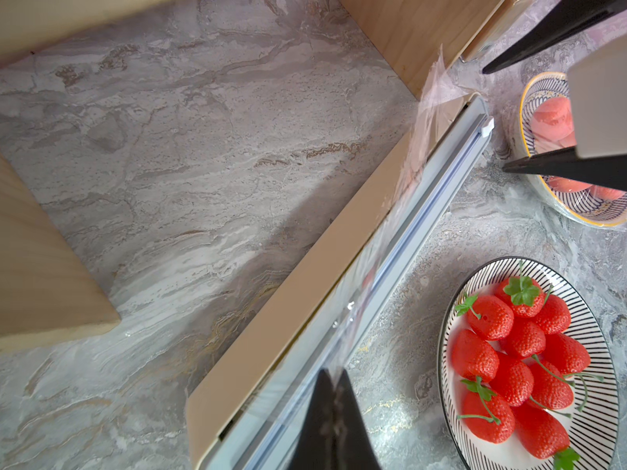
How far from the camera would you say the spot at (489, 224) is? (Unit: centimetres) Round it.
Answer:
The camera is 30 centimetres from the spot at (489, 224).
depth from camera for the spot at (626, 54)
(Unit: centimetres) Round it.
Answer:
7 centimetres, roughly.
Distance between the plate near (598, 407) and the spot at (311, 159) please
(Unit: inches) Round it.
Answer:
It's about 15 inches.
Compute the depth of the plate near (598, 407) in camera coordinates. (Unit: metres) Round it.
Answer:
It's 0.24 metres away.
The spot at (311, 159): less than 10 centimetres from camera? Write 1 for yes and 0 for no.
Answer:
0
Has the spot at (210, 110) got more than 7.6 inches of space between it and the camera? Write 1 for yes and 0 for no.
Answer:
1
